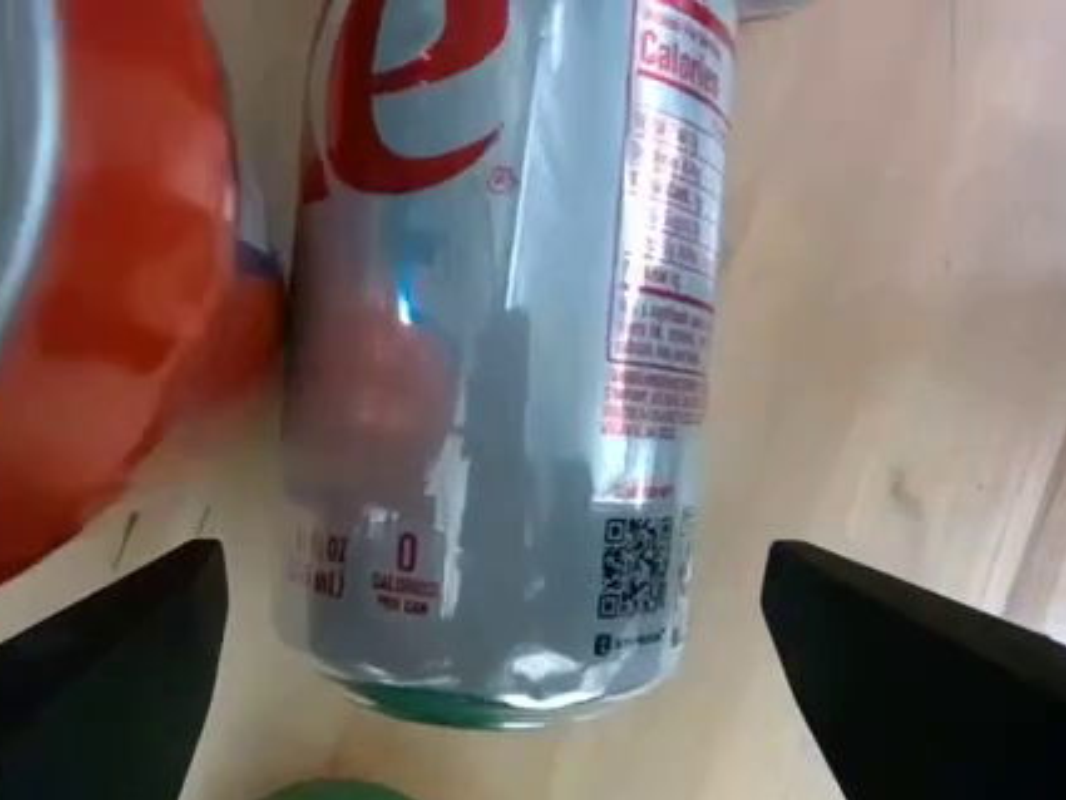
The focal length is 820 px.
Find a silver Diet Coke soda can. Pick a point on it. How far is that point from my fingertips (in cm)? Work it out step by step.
Where the fingertips would meet: at (519, 585), depth ~ 10.9 cm
Silver Diet Coke soda can: at (497, 377), depth ~ 9.9 cm
Ahead = object depth - fingertip depth = 9.9 - 10.9 = -1.0 cm
Right of the fingertips ~ -0.4 cm
Down from the fingertips ~ -2.7 cm
Total distance = sqrt(ahead**2 + right**2 + down**2) = sqrt((-1.0)**2 + (-0.4)**2 + (-2.7)**2) = 2.9 cm
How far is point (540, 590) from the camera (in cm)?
10.0
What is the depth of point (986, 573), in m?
0.18
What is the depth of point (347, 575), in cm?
10.4
